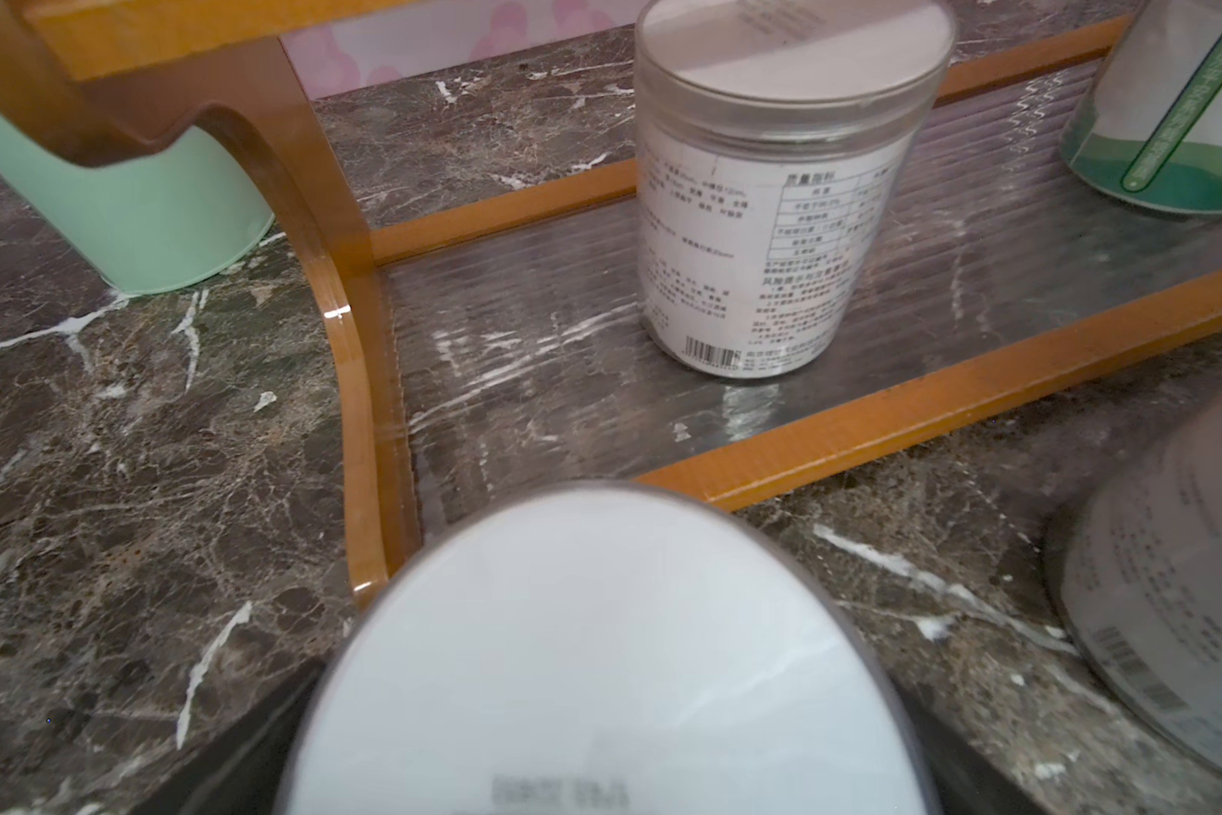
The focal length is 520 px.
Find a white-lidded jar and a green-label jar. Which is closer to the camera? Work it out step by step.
White-lidded jar: pixel (792, 61), depth ≈ 13.0 cm
Green-label jar: pixel (1199, 42), depth ≈ 19.8 cm
Compare the depths: 13.0 < 19.8
Closer to the camera: white-lidded jar
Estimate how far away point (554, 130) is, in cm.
34.9
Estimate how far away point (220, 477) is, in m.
0.219
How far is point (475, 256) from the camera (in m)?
0.273
